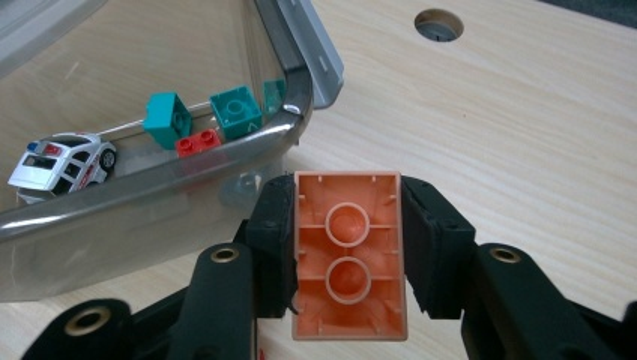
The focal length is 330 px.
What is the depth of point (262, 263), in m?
0.07
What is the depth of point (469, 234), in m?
0.07
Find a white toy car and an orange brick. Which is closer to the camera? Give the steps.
White toy car: pixel (65, 164), depth ~ 21.8 cm
Orange brick: pixel (349, 252), depth ~ 9.1 cm
Depths: 9.1 < 21.8
Answer: orange brick
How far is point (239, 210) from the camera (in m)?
0.19
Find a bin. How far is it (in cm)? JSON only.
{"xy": [152, 203], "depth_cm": 11.6}
